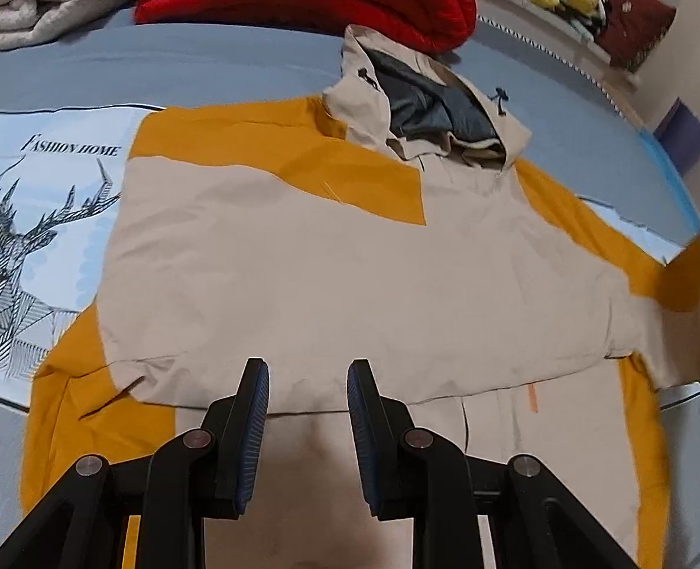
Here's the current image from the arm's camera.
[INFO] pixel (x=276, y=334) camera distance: 22.2cm
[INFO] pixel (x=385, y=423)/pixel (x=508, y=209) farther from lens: Pixel (x=508, y=209)
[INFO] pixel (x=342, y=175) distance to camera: 29.6cm
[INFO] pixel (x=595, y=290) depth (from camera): 36.2cm
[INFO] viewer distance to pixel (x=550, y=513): 5.5cm
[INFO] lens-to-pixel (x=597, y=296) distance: 35.8cm
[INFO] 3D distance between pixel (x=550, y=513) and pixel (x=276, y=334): 19.0cm
